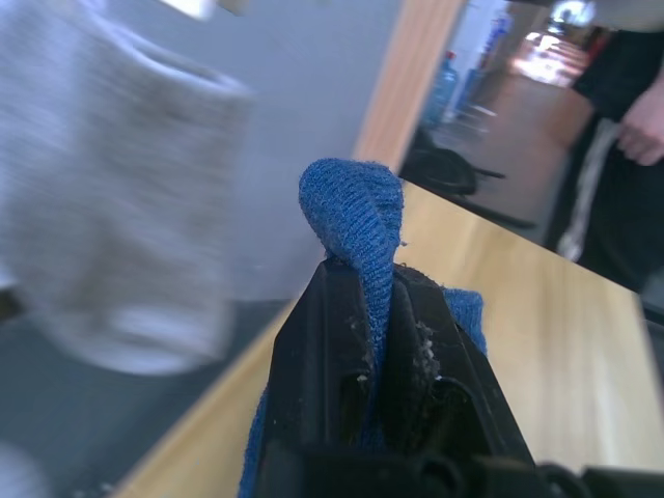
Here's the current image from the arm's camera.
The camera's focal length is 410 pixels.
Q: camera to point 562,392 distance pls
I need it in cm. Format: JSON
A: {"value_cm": 29.5}
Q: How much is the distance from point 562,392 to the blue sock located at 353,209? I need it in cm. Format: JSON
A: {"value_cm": 29.0}
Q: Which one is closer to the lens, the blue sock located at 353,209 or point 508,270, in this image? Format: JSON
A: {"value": "blue sock located at 353,209"}
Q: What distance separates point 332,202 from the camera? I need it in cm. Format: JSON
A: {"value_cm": 8.8}
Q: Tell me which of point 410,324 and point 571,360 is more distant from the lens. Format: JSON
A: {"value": "point 571,360"}
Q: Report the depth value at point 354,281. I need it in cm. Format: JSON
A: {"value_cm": 7.5}
